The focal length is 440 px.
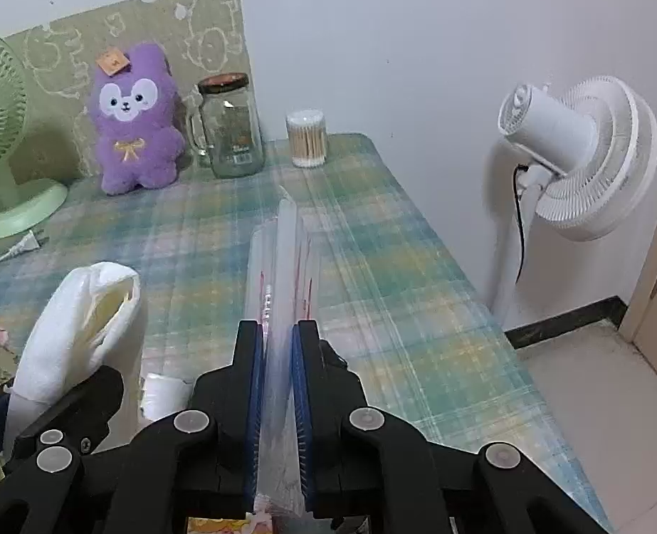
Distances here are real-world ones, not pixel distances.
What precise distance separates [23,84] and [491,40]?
2.468 ft

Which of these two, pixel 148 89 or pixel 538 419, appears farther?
pixel 148 89

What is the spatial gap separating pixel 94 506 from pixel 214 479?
0.023 meters

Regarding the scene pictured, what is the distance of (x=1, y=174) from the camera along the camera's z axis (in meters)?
0.523

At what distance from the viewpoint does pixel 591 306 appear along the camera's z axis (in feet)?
3.923

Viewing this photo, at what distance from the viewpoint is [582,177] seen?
0.602 m

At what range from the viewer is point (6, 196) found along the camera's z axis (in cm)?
54.2

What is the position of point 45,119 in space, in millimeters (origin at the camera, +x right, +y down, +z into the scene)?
(-471, -241, 594)

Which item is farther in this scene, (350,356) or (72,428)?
(350,356)

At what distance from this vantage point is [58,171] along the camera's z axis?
64.9 cm

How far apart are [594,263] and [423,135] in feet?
2.328

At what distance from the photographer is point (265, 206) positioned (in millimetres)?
531

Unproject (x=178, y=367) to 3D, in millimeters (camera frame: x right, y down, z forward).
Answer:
(-118, 82, 331)

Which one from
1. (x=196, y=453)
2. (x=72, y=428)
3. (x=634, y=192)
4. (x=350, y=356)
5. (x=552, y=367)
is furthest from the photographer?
(x=552, y=367)

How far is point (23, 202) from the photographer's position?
0.559 m

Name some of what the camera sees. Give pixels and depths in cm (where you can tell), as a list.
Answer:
- clear plastic zip bag (282,275)
- white floor fan (584,161): 60.0 cm

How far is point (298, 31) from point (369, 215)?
33.6cm

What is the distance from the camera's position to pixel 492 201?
869 mm
